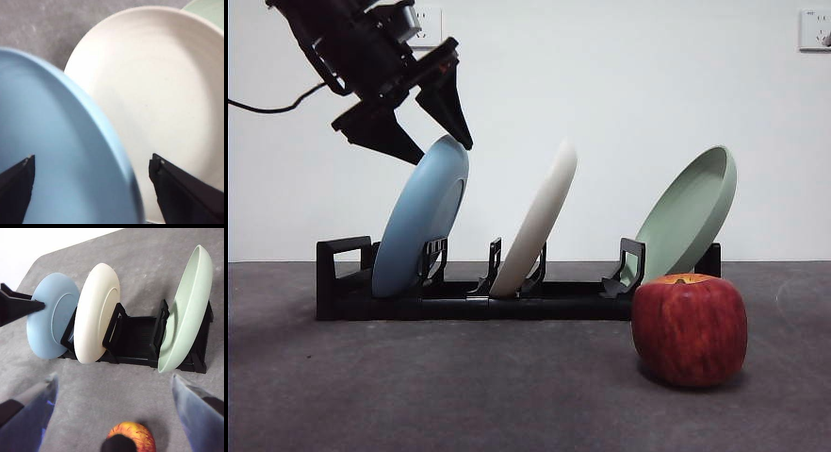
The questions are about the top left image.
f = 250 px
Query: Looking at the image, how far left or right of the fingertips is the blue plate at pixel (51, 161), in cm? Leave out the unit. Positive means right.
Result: -3.1
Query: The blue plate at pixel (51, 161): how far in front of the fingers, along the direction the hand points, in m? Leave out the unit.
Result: 0.046
